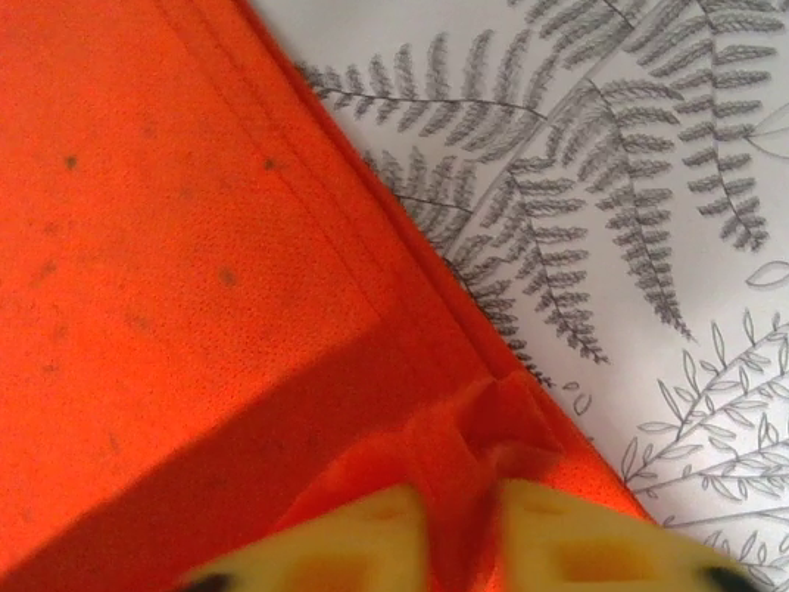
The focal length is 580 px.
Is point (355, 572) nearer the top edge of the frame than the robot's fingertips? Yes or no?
No
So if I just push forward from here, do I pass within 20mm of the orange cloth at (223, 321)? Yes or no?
No
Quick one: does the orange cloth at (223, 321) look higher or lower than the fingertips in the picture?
Higher
